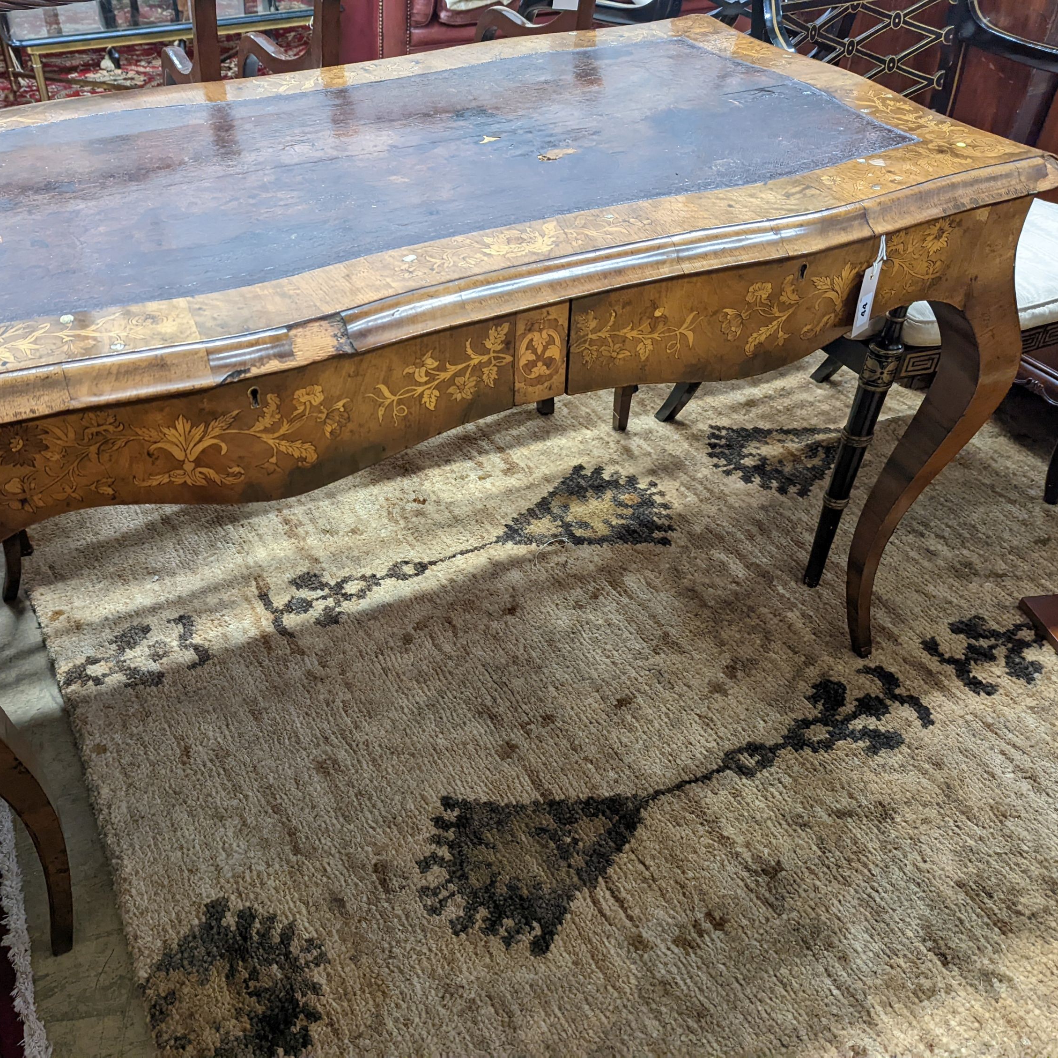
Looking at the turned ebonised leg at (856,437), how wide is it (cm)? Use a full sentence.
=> The turned ebonised leg at (856,437) is roughly 4 cm across.
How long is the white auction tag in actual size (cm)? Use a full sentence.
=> Tip to tip, the white auction tag measures about 11 cm.
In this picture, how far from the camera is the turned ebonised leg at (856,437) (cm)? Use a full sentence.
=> The turned ebonised leg at (856,437) has a depth from the camera of 146 cm.
